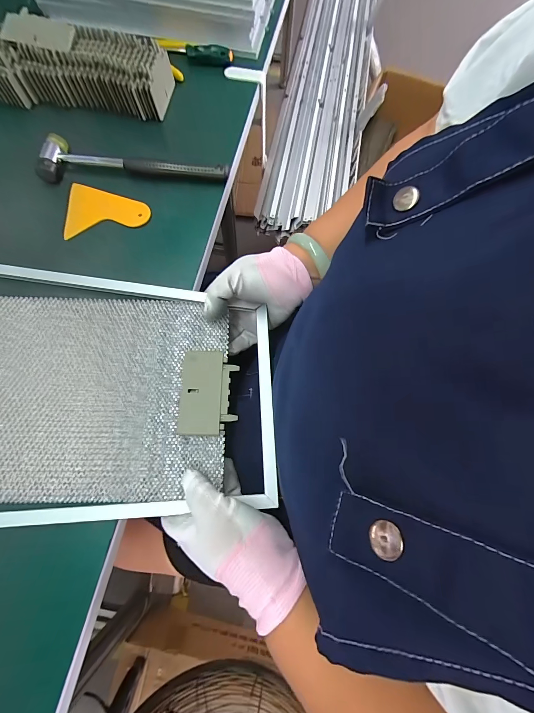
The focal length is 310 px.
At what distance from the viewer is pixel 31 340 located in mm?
324

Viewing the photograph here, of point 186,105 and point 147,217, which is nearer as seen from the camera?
point 147,217

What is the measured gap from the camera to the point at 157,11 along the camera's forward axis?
46.5cm

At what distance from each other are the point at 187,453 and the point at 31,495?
0.452 feet

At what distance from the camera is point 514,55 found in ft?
0.59

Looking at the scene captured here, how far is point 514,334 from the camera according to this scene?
0.411ft

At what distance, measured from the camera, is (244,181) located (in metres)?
1.33

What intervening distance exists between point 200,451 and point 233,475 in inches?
1.87

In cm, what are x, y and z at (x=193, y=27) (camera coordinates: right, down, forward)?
(-11.3, -50.3, 47.2)

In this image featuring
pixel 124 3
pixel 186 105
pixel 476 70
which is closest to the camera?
pixel 476 70

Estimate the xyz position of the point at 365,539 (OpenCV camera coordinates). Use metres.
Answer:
(0.042, 0.079, 0.133)

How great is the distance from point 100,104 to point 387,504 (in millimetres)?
587

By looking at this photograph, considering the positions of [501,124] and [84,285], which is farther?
[84,285]

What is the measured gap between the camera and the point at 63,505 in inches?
10.72

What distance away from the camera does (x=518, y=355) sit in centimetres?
12.3

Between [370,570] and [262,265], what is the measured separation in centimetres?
25.8

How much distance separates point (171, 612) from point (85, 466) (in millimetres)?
734

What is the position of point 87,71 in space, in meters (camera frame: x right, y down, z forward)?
(-0.236, -0.374, 0.405)

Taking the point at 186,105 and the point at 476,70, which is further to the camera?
the point at 186,105

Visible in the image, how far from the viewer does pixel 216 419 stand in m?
0.31

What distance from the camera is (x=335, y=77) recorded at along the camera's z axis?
0.71 metres

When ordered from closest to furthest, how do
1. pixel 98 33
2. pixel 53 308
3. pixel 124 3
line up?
1. pixel 53 308
2. pixel 98 33
3. pixel 124 3

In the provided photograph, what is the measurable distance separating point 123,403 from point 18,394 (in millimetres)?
103
